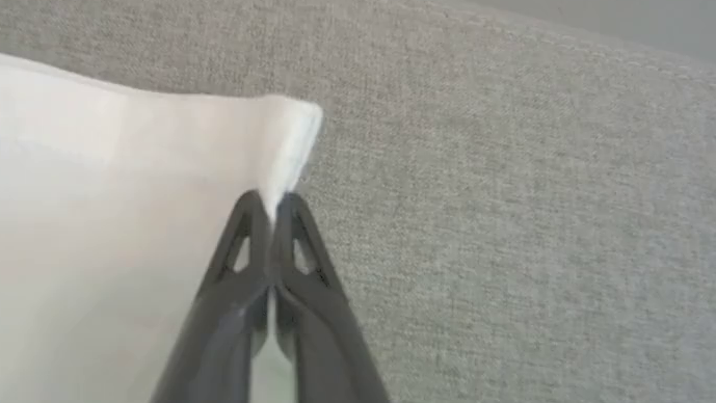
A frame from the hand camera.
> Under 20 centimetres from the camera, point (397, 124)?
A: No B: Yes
B
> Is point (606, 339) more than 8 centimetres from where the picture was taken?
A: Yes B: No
A
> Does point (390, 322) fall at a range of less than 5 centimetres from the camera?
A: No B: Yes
A
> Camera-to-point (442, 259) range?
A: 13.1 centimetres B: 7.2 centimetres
A
